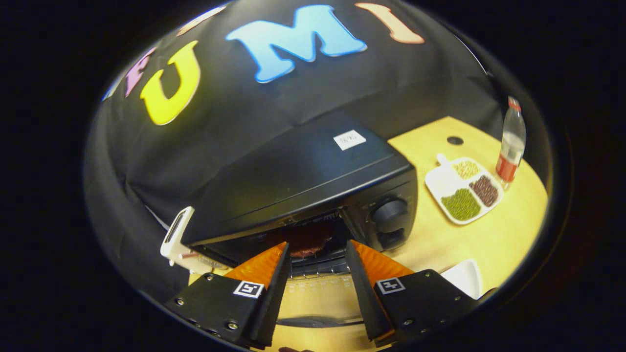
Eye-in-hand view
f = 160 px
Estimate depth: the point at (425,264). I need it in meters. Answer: 0.16
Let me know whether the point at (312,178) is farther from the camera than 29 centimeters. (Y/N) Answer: N.
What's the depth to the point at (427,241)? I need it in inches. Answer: 7
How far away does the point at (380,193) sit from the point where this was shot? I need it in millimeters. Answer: 113
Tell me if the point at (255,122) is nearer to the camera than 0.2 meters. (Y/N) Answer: N.
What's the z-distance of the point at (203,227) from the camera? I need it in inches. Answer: 7
